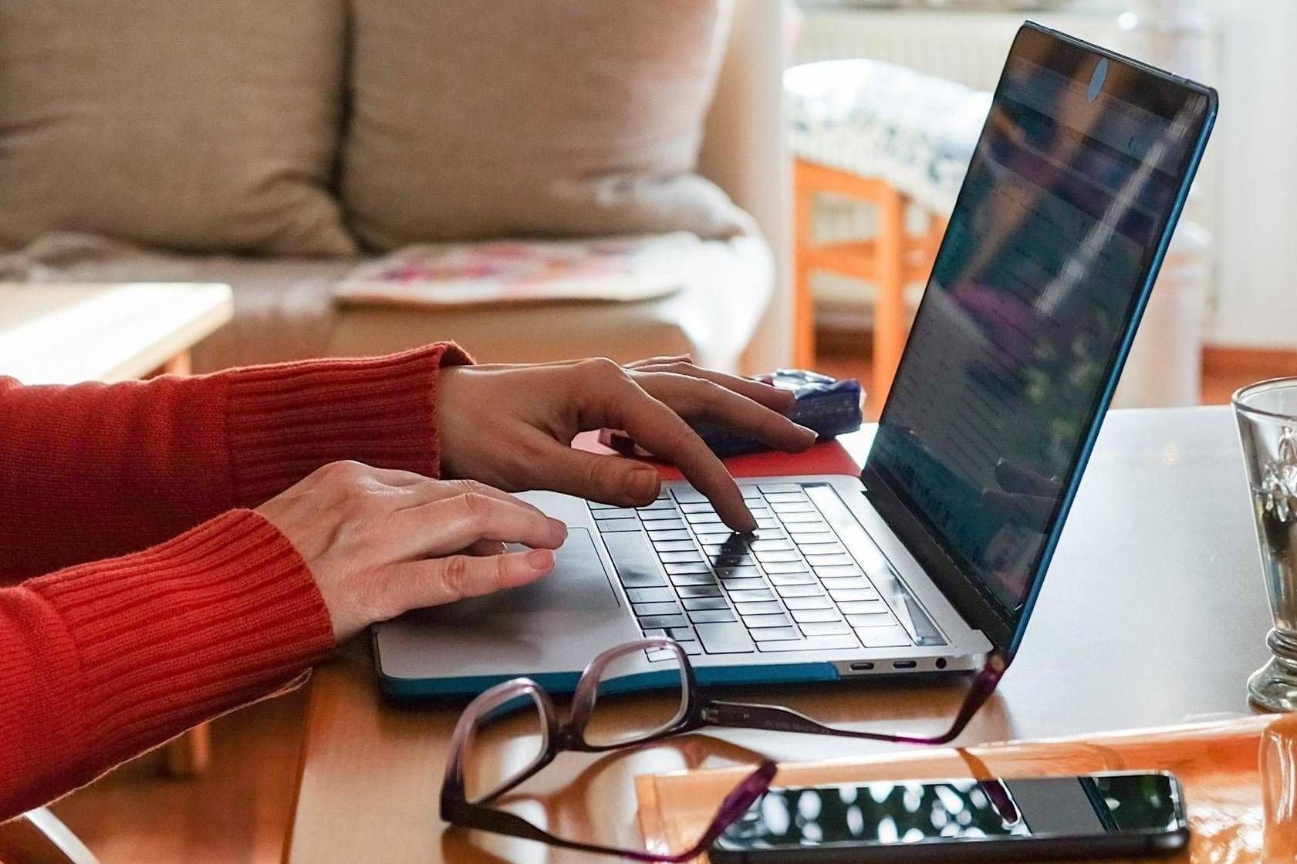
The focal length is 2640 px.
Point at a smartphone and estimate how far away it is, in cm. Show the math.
Pixel: (958, 823)
Edges: (708, 851), (1180, 809)
Size in pixels = √((1180 - 708)² + (851 - 809)²) = 474 px
True size ≈ 12.9 cm
Distance from the camera = focal length × true size / size in pixels = 2640 × 12.9 / 474 = 71.8 cm
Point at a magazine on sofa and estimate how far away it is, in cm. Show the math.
Pixel: (525, 272)
Edges: (336, 285), (691, 260)
Size in pixels = √((691 - 336)² + (285 - 260)²) = 356 px
True size ≈ 28.3 cm
Distance from the camera = focal length × true size / size in pixels = 2640 × 28.3 / 356 = 209.9 cm
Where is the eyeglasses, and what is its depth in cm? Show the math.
Pixel: (602, 738)
Edges: (444, 766), (995, 687)
Size in pixels = √((995 - 444)² + (766 - 687)²) = 557 px
True size ≈ 16.1 cm
Distance from the camera = focal length × true size / size in pixels = 2640 × 16.1 / 557 = 76.3 cm
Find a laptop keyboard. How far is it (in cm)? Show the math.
Pixel: (744, 576)
Edges: (602, 536), (910, 638)
Size in pixels = √((910 - 602)² + (638 - 536)²) = 324 px
True size ≈ 11.4 cm
Distance from the camera = focal length × true size / size in pixels = 2640 × 11.4 / 324 = 92.9 cm
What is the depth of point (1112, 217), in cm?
83.8
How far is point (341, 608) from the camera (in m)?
0.866
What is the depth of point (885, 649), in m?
0.842
